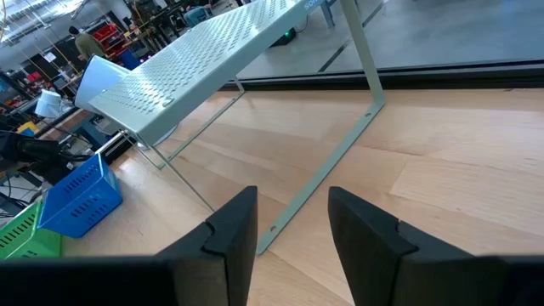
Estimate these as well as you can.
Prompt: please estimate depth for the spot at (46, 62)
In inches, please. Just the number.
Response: 159.7

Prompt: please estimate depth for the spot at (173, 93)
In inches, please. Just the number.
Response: 7.8

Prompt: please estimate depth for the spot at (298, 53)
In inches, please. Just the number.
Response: 112.8

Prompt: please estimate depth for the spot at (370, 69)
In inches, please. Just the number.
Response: 11.9

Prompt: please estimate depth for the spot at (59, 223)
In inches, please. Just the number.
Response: 16.3

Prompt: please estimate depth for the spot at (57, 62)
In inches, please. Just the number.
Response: 162.1

